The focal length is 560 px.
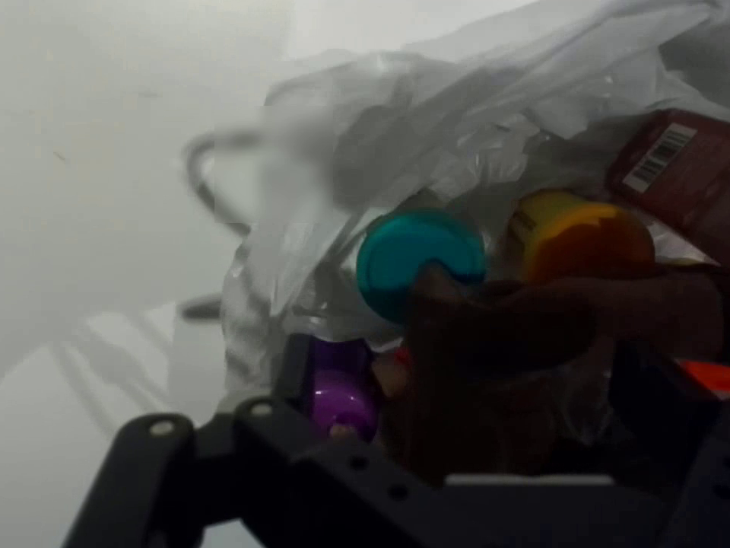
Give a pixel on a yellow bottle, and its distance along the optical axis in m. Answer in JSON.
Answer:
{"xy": [549, 218], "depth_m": 0.220}

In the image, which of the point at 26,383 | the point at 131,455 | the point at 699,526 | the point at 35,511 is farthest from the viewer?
the point at 35,511

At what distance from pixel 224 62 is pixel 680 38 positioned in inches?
7.09

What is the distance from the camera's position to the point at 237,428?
0.110 meters

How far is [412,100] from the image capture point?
0.591ft

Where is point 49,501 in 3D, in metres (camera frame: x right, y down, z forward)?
(-0.194, 0.140, 0.340)

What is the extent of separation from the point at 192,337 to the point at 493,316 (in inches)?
6.77

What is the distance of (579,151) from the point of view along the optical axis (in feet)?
0.800

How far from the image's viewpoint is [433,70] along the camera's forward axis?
184 millimetres

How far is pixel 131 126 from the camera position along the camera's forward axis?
9.66 inches

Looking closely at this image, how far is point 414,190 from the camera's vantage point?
0.760 feet

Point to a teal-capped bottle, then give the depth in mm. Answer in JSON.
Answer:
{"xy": [406, 255], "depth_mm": 217}

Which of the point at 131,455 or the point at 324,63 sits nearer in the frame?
the point at 131,455

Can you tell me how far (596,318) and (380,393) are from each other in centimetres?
11.2

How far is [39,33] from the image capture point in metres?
0.229

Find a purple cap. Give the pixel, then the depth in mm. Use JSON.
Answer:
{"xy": [344, 404], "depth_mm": 241}

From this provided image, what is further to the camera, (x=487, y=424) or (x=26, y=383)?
(x=26, y=383)

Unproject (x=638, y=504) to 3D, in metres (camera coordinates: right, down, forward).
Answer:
(0.045, 0.038, 0.091)

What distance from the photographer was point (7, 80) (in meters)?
0.236

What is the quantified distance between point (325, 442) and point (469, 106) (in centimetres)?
13.3
